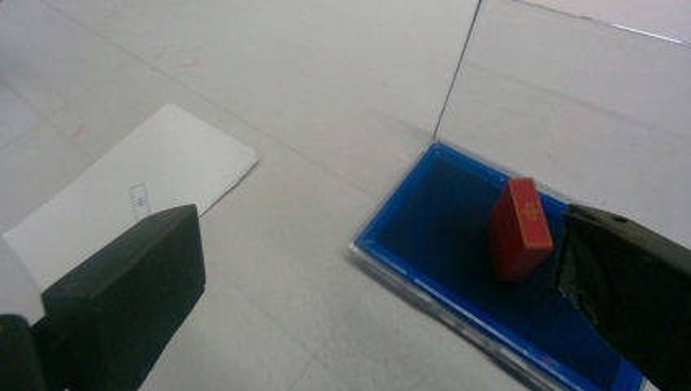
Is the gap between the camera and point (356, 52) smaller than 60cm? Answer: Yes
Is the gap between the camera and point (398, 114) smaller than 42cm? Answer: Yes
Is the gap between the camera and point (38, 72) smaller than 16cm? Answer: No
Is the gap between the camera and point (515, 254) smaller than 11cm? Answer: No
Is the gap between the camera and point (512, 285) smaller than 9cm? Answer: No
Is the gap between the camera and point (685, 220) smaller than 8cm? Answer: No
